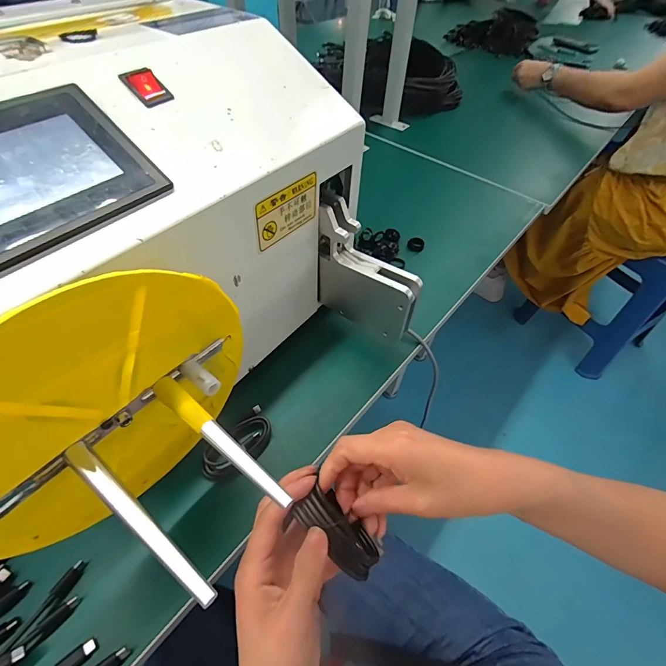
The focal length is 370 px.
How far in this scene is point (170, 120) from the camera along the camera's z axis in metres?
0.285

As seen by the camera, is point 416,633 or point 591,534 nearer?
point 591,534

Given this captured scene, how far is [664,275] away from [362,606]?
1.267 meters

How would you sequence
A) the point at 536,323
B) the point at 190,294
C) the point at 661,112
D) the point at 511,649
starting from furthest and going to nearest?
1. the point at 536,323
2. the point at 661,112
3. the point at 511,649
4. the point at 190,294

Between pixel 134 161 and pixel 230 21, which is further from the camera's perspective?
pixel 230 21

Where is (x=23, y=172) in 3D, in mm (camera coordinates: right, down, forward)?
(-187, -97, 225)

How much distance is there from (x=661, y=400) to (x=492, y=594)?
1.225 metres

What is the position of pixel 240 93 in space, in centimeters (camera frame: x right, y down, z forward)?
(-7.9, -20.6, 32.0)

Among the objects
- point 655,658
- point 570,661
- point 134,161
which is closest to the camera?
point 134,161

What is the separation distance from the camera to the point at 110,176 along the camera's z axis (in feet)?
0.807

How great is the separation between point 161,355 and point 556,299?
4.370ft

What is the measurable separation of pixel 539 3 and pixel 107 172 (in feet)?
8.532

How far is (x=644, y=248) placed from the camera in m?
1.007

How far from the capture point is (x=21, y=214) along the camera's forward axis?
8.52 inches

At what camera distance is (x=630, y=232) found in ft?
3.263

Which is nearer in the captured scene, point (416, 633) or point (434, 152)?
point (416, 633)

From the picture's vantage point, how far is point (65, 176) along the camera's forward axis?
233mm

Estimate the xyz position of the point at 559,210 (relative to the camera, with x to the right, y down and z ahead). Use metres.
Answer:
(0.648, -0.351, 1.067)

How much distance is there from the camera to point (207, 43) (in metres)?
0.325

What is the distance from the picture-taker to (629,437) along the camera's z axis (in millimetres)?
1536

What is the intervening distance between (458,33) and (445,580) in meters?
1.611

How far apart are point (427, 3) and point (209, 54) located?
1947mm

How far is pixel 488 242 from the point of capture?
0.641m
